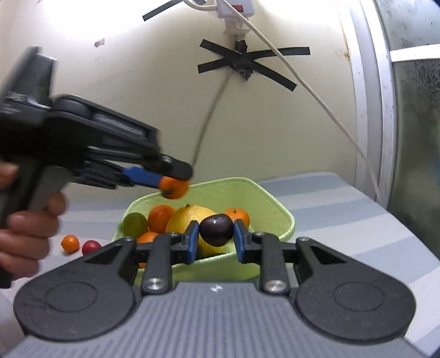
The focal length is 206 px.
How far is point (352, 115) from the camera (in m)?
0.363
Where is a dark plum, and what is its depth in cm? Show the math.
Position in the image: (217, 230)
Endpoints: (213, 214), (220, 247)
Apparent size = √((220 − 213)² + (247 − 214)²) = 34 px
Real size ≈ 2.3 cm
Distance from the camera = focal length × real size ÷ apparent size = 206 × 2.3 ÷ 34 = 13.9 cm
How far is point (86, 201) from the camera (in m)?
0.483
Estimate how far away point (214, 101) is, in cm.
38.4
